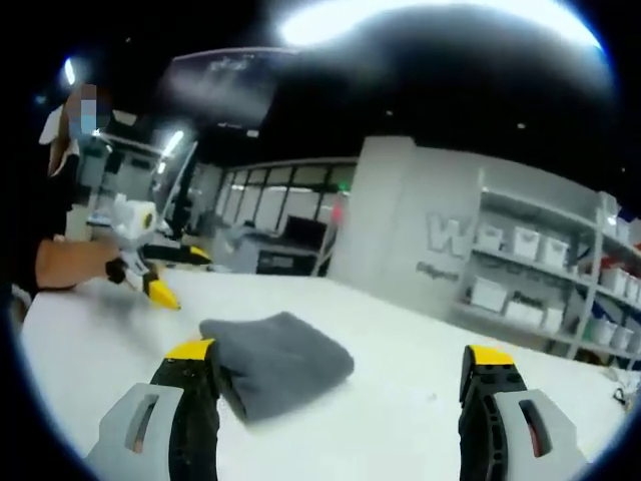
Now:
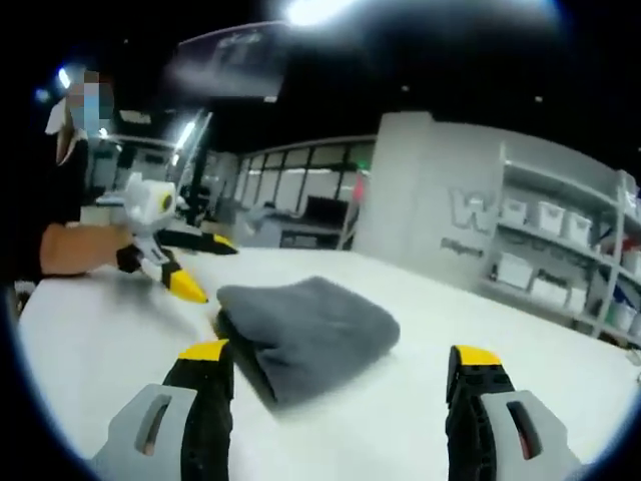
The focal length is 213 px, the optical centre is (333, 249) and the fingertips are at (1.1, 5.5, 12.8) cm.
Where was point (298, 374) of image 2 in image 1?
[266, 397]
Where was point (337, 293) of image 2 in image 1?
[302, 328]
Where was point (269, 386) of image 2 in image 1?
[242, 404]
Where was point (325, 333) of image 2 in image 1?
[288, 365]
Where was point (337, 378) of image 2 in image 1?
[297, 401]
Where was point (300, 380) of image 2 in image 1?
[268, 401]
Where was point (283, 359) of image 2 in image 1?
[253, 385]
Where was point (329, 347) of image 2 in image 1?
[290, 376]
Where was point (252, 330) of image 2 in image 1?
[228, 358]
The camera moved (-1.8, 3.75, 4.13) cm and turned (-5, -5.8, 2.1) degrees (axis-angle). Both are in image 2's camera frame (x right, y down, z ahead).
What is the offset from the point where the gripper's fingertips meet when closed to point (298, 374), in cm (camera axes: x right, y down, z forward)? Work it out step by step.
In image 1: (266, 397)
Lens distortion: too large to triangulate
Depth ~ 15.1 cm
Right of the camera ~ -2.9 cm
Down from the camera ~ 10.2 cm
Offset = (right, down, depth) - fingertips = (-2.9, 10.2, 15.1) - (1.1, 5.5, 12.8) = (-4.0, 4.7, 2.3) cm
Between the fingers? no
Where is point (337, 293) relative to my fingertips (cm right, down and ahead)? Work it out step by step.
In image 1: (302, 328)
Lens distortion: too large to triangulate
Depth ~ 30.4 cm
Right of the camera = (x - centre x) * depth / focal length = (337 - 333) * 30.4 / 213 = 0.6 cm
Down from the camera = (y - centre y) * depth / focal length = (293 - 249) * 30.4 / 213 = 6.3 cm
Offset = (right, down, depth) - fingertips = (0.6, 6.3, 30.4) - (1.1, 5.5, 12.8) = (-0.5, 0.8, 17.6) cm
Between the fingers? no
